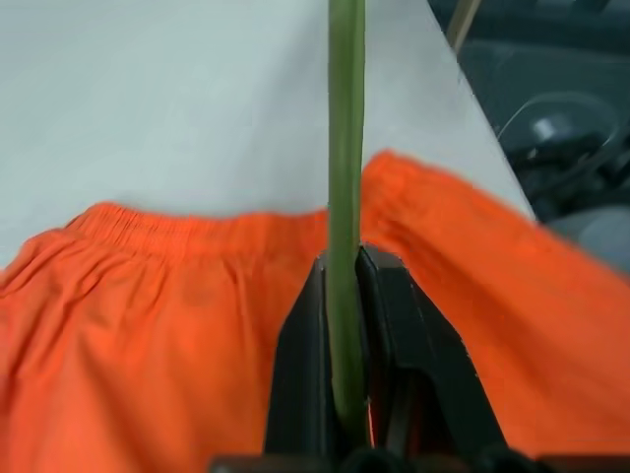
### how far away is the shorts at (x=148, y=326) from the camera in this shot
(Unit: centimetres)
21.3 centimetres.

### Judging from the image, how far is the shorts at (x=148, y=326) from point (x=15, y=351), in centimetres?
6.8 centimetres.

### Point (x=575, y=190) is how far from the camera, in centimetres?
85.7 centimetres.

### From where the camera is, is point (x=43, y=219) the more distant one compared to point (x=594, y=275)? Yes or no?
Yes.

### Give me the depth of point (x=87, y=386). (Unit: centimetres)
19.6 centimetres.

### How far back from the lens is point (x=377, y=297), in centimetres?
7.0 centimetres.

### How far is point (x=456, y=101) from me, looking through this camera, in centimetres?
30.1 centimetres.

